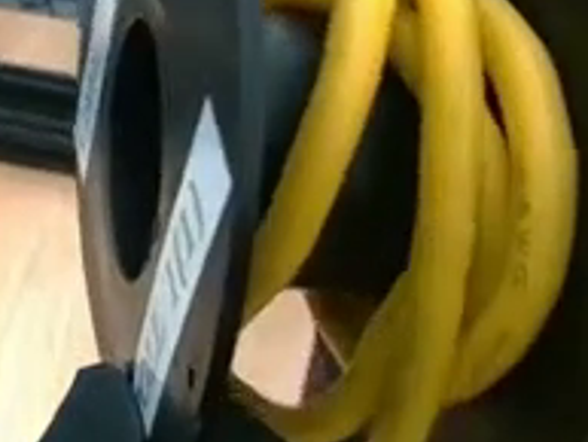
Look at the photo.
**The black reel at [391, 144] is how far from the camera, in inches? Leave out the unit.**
4

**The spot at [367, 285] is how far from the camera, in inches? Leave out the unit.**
5

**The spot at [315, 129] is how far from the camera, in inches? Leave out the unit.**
4

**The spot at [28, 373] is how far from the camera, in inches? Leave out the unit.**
15

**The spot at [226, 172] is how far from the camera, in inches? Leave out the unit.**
3

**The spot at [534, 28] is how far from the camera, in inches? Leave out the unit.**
5

